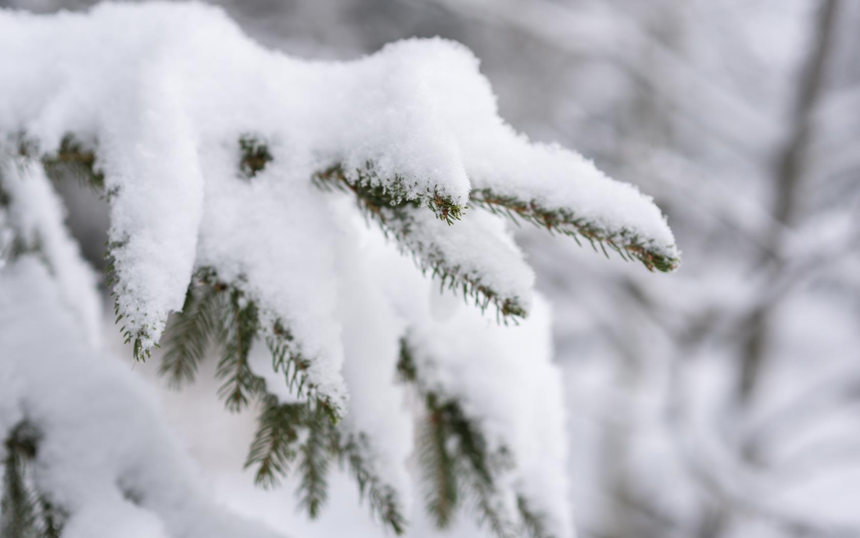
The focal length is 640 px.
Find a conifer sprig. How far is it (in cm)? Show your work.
Position in the image: (422, 250)
Endpoints: (331, 167), (522, 317)
Size in pixels = √((522 - 331)² + (317 - 167)²) = 243 px
Actual size ≈ 11.0 cm
Depth = focal length · actual size / size in pixels = 640 · 11.0 / 243 = 29.0 cm
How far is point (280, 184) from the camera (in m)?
0.313
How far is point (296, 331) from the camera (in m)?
0.276
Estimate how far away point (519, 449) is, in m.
0.353
